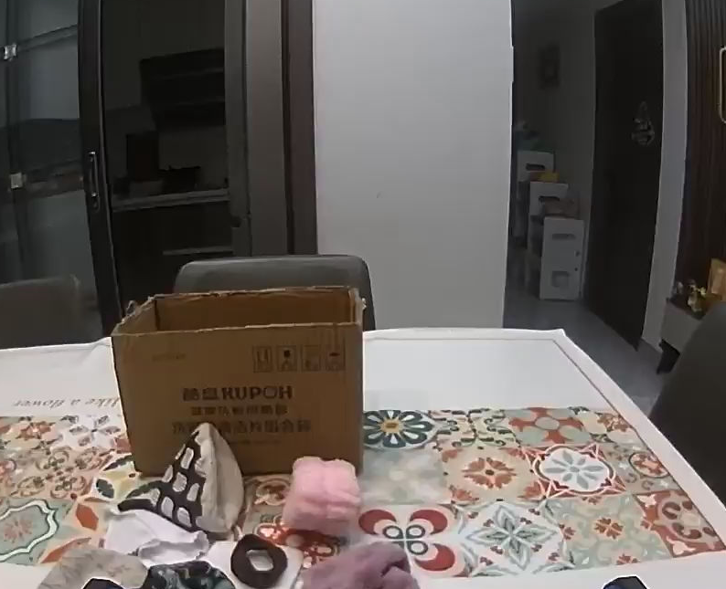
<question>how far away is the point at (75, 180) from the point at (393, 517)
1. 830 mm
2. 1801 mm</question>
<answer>2. 1801 mm</answer>
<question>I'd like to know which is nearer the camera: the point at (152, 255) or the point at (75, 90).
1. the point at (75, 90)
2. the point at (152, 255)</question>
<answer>1. the point at (75, 90)</answer>
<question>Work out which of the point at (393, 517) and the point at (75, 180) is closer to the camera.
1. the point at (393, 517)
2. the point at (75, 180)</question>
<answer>1. the point at (393, 517)</answer>
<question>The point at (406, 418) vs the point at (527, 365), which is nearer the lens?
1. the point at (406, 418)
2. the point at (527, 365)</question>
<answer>1. the point at (406, 418)</answer>
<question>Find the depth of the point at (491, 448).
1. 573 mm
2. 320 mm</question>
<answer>1. 573 mm</answer>
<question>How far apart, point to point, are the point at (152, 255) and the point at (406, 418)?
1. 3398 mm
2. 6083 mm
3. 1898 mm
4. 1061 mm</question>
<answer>1. 3398 mm</answer>
